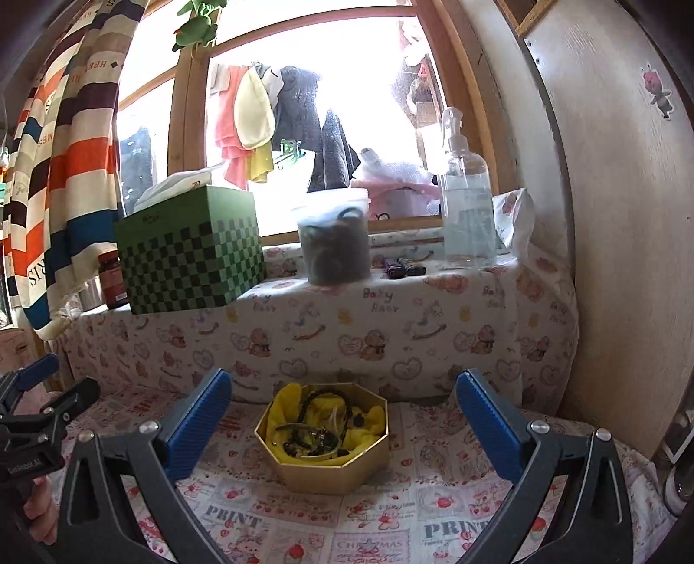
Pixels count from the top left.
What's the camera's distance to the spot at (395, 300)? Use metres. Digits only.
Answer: 0.269
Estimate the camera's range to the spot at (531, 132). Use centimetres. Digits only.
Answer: 25.4
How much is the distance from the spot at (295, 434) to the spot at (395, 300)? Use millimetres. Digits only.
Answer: 169
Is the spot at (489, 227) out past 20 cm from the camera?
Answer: Yes.
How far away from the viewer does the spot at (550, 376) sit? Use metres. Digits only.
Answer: 0.266
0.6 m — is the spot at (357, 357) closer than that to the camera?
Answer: Yes.
